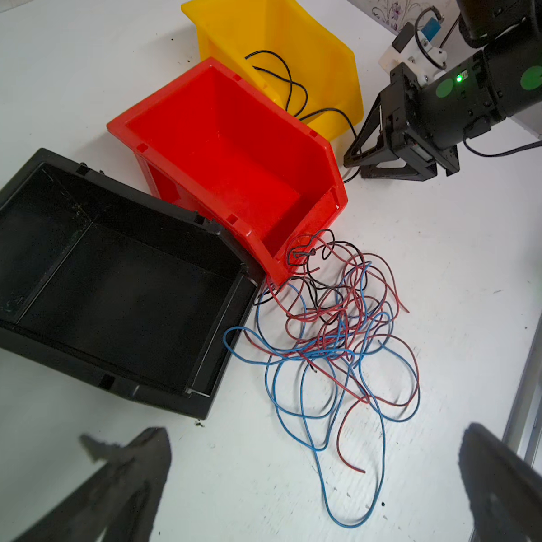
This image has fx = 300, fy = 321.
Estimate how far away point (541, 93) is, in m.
0.224
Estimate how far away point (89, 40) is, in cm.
35.9
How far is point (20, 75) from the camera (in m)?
0.324
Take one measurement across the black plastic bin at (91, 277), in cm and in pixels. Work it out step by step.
True span ≈ 12.0 cm
Edge pixels: (49, 366), (124, 184)
Span in pixels = √((124 - 49)² + (366 - 184)²) = 197 px
